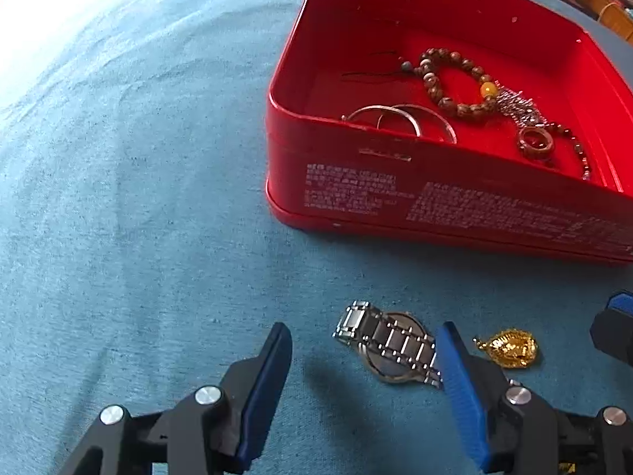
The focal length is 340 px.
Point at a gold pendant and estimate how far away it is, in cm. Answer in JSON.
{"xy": [510, 347], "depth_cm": 14.8}
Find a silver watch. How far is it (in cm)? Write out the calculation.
Pixel: (391, 344)
Edge pixels: (372, 372), (419, 321)
Size in pixels = √((419 − 372)² + (372 − 321)²) = 69 px
Real size ≈ 3.0 cm
Depth = focal length × real size / size in pixels = 340 × 3.0 / 69 = 14.8 cm
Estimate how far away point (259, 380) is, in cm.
8.5
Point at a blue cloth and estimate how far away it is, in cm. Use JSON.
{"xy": [85, 161], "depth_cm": 14.5}
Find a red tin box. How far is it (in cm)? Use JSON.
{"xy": [474, 212], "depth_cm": 14.1}
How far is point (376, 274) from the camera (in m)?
0.156
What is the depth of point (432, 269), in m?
0.163
